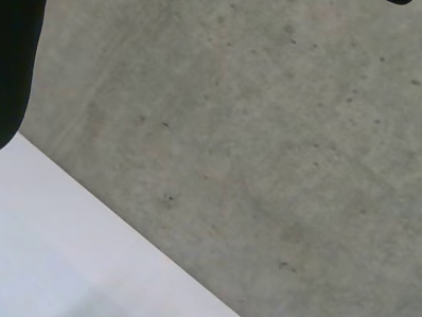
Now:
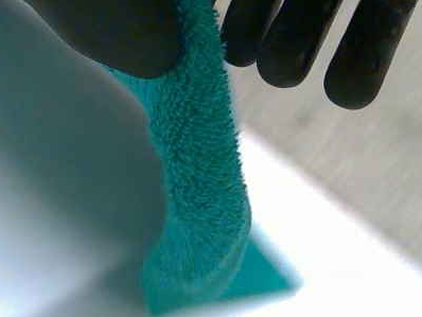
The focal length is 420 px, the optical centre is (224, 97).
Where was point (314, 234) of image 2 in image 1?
[189, 302]
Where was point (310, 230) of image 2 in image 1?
[185, 298]
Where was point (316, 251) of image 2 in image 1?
out of view
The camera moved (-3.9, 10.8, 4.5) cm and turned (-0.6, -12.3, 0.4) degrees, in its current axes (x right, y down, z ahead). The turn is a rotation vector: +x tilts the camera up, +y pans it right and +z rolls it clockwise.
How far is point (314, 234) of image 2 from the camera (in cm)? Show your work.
In image 1: (189, 302)
Lens distortion: small
Corrected for the turn = (189, 302) rotated by (0.6, 12.3, -0.4) degrees = (281, 298)
Parallax in y = 298 - 234 = 64 px
Pixels from centre = 298 - 97 = 201 px
Depth = (focal length · move down - pixels from centre · move ahead) / parallax = (420 · 10.8 - 201 · 4.5) / 64 = (4536 - 904.5) / 64 = 3631.5 / 64 = 56.7 cm
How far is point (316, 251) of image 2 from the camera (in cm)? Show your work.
In image 1: out of view, so can't triangulate
Depth ≈ 52.3 cm
